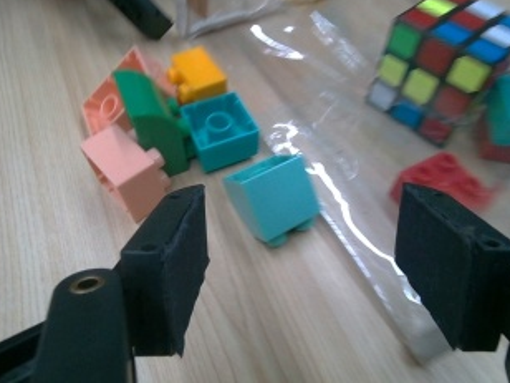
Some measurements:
<question>To get the light-blue toy brick @ (274,194) sliding toward the red brick @ (442,178), which side of it do I hit, left or right, camera view?
[a] right
[b] left</question>
<answer>b</answer>
<question>Cropping in from just one edge, from which edge, bottom or top, would the orange brick @ (197,73) survive longer than the light-blue toy brick @ (274,194)?
[a] top
[b] bottom</question>
<answer>b</answer>
<question>If someone at the camera is told to take the rightmost of the two, which do they pick, the puzzle cube @ (447,60) or the orange brick @ (197,73)?
[a] the orange brick
[b] the puzzle cube</question>
<answer>b</answer>
<question>Would a robot be mistaken if it reported that the light-blue toy brick @ (274,194) appears right of the orange brick @ (197,73) in the camera image?
[a] yes
[b] no</question>
<answer>b</answer>
<question>Suppose the red brick @ (442,178) moved straight down the image without any sideways drift. Would it end up in the right half of the frame?
[a] no
[b] yes</question>
<answer>b</answer>
